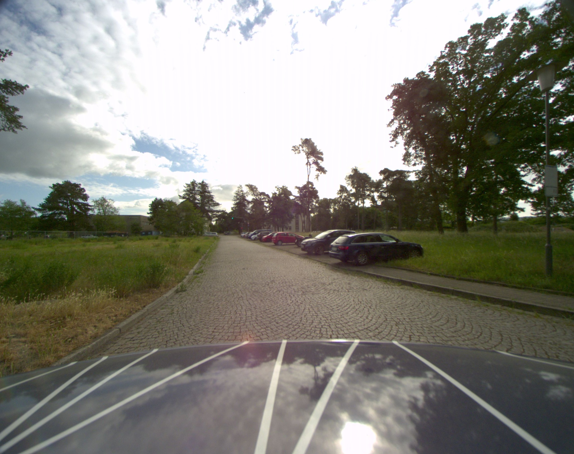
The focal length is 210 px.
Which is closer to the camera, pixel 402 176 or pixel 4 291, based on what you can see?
pixel 4 291

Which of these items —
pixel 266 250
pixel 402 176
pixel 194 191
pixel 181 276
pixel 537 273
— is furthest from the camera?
pixel 194 191

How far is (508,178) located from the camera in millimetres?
24689

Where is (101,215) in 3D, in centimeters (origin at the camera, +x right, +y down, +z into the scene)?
(-6164, -356, 7115)

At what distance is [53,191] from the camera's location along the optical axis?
71.6 m

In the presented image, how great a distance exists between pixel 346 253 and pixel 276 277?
11.5ft

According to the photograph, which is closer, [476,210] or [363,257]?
[363,257]

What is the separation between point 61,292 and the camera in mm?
5649

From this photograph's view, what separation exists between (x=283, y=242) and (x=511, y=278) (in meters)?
19.4

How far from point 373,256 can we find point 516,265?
4283 millimetres

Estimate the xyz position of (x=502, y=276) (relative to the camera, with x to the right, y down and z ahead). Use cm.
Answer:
(604, 138, 603)

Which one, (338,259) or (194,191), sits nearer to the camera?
(338,259)

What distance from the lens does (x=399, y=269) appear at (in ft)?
27.2

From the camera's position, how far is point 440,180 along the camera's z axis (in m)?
24.6

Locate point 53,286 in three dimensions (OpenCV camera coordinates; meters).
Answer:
(-5.86, 1.49, 5.29)

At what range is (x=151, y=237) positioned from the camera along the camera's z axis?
133ft

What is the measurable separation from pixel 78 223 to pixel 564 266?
9354 centimetres

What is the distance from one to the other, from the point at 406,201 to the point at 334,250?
72777 mm

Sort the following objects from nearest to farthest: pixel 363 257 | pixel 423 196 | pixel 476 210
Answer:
1. pixel 363 257
2. pixel 423 196
3. pixel 476 210

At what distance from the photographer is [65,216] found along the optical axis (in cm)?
6937

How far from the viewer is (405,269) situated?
26.7ft

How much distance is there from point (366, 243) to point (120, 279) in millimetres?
8877

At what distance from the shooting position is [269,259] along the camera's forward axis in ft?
41.5
